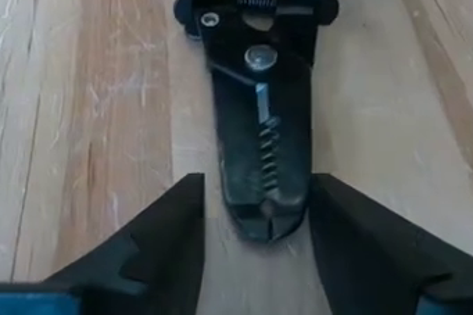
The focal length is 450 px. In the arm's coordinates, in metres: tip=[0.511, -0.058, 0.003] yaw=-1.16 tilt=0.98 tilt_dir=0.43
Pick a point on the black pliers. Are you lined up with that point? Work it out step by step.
Black pliers: at (261, 61)
Spot straight below the gripper: (263, 194)
Offset right in the image ≈ 0.001 m
Offset up in the image ≈ 0.038 m
Image right, in the arm's axes = (cos(yaw), sin(yaw)) = (cos(-1.16), sin(-1.16)) = (0.399, -0.917)
Image up, in the arm's axes = (-sin(yaw), cos(yaw)) = (0.917, 0.399)
Move = offset right * image right + offset up * image up = 0.001 * (0.399, -0.917) + 0.038 * (0.917, 0.399) = (0.035, 0.014) m
New position = tip + move = (0.511, -0.058) + (0.035, 0.014) = (0.546, -0.044) m
Length of the move = sqrt(0.035^2 + 0.014^2) = 0.038 m
Lined up (within 0.02 m)? 0.038 >= 0.02, so no
